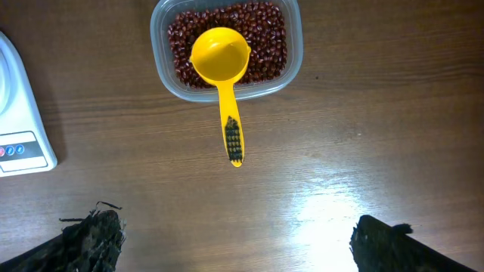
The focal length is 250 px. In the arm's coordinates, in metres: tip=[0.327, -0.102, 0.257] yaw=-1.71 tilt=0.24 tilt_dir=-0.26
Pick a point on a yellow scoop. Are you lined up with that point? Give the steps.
Yellow scoop: pixel (221, 50)
Going straight down, the gripper lands at: (235, 138)
Gap right in the picture ≈ -0.017 m
Gap up in the picture ≈ 0.096 m
Picture right, in the arm's axes = (cos(yaw), sin(yaw)) = (cos(-1.71), sin(-1.71)) = (-0.139, -0.990)
Picture up, in the arm's axes = (-sin(yaw), cos(yaw)) = (0.990, -0.139)
Move = gap right × picture right + gap up × picture up = -0.017 × (-0.139, -0.990) + 0.096 × (0.990, -0.139) = (0.097, 0.003) m
Goal = tip + move = (0.327, -0.102) + (0.097, 0.003) = (0.424, -0.099) m
Length of the move = √(0.097² + 0.003²) = 0.097 m
Lined up (within 0.02 m)? 0.097 ≥ 0.02, so no
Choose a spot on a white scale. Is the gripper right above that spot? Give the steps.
White scale: pixel (27, 157)
Going straight down, the gripper lands at: (235, 138)
Gap right in the picture ≈ -0.295 m
Gap up in the picture ≈ -0.046 m
Picture right, in the arm's axes = (cos(yaw), sin(yaw)) = (cos(-1.71), sin(-1.71)) = (-0.139, -0.990)
Picture up, in the arm's axes = (-sin(yaw), cos(yaw)) = (0.990, -0.139)
Move = gap right × picture right + gap up × picture up = -0.295 × (-0.139, -0.990) + (-0.046) × (0.990, -0.139) = (-0.005, 0.298) m
Goal = tip + move = (0.327, -0.102) + (-0.005, 0.298) = (0.322, 0.196) m
Length of the move = √((-0.005)² + 0.298²) = 0.298 m
Lined up (within 0.02 m)? 0.298 ≥ 0.02, so no
